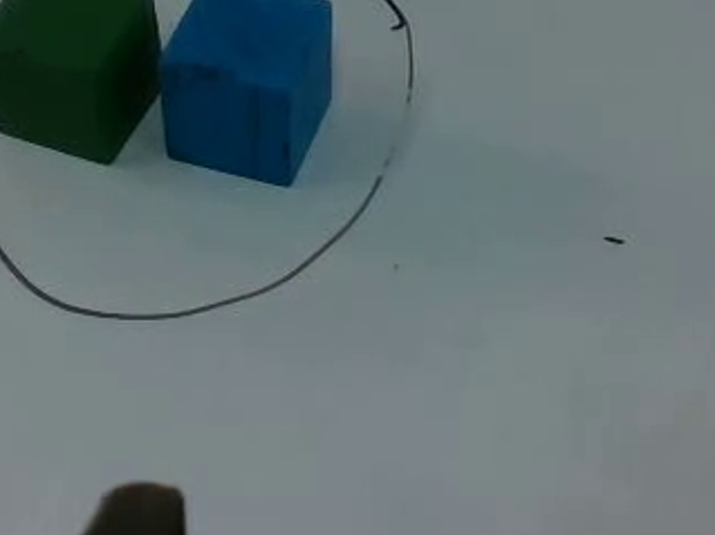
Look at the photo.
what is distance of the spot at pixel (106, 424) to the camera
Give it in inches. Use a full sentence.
The range from the camera to the spot at pixel (106, 424) is 17.3 in.

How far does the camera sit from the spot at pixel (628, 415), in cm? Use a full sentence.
The spot at pixel (628, 415) sits 44.9 cm from the camera.

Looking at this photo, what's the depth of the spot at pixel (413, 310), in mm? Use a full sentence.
Measured from the camera, the spot at pixel (413, 310) is 472 mm away.

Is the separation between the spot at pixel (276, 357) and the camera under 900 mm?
yes

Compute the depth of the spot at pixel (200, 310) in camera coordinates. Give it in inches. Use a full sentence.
The spot at pixel (200, 310) is at a depth of 18.5 in.

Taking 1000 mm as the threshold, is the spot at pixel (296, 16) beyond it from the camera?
no

